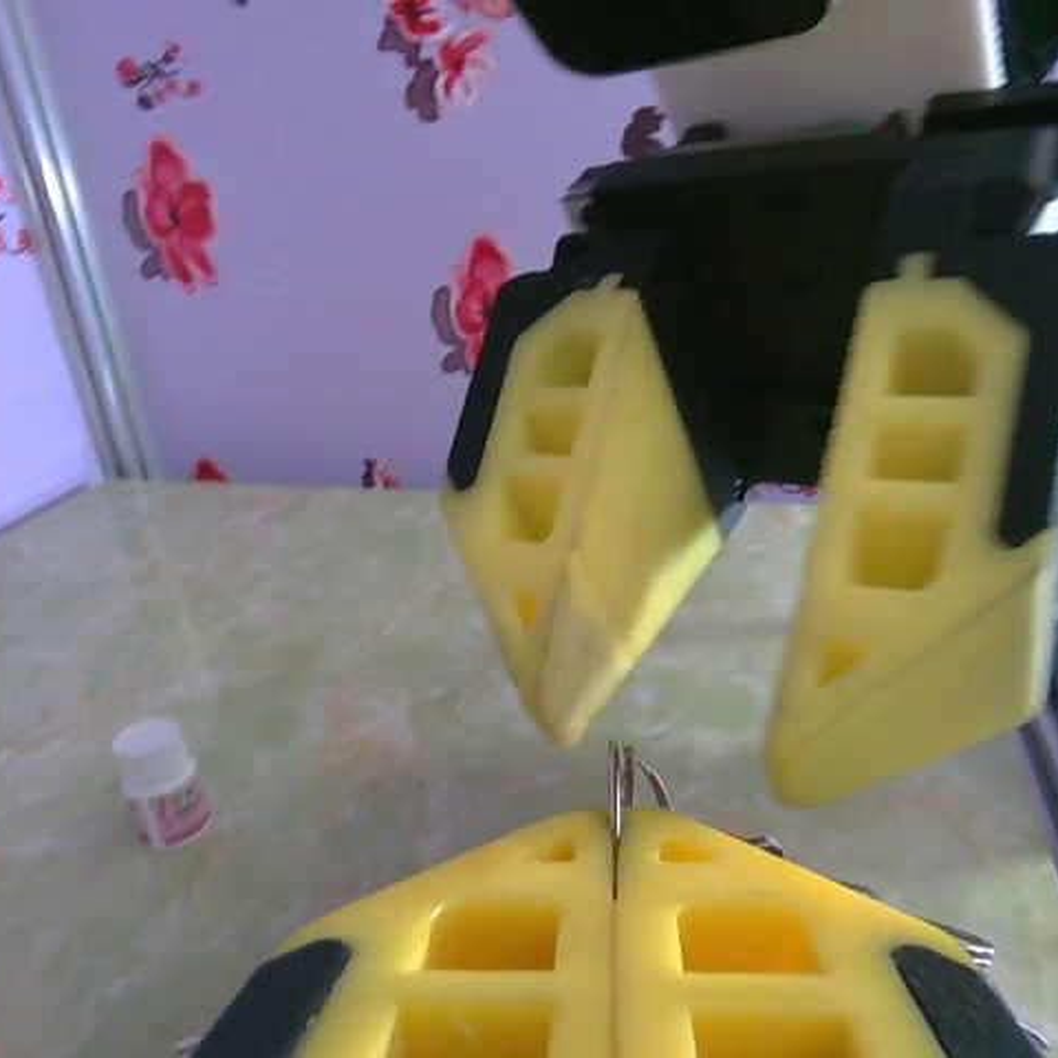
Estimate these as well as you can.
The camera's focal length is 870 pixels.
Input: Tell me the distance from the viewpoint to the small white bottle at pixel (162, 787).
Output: About 0.35 metres from the camera.
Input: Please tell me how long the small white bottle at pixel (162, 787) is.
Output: It comes to about 0.06 metres.
